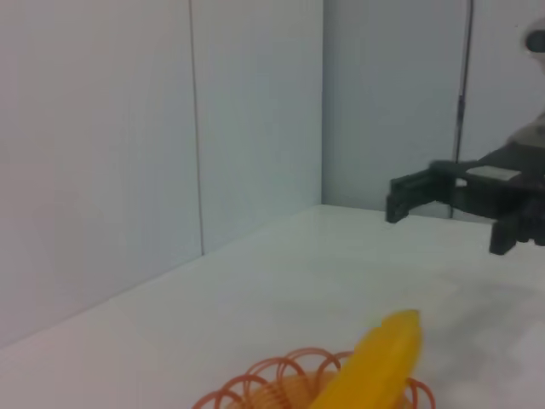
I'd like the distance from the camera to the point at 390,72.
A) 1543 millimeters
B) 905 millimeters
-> B) 905 millimeters
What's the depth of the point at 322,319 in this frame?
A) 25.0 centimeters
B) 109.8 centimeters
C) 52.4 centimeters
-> C) 52.4 centimeters
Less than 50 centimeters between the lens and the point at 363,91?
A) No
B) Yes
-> A) No
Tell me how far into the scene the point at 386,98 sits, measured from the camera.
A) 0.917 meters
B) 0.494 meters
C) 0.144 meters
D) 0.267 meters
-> A) 0.917 meters
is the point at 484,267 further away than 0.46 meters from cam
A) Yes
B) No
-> A) Yes
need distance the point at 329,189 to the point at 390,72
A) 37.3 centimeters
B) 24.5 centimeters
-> B) 24.5 centimeters
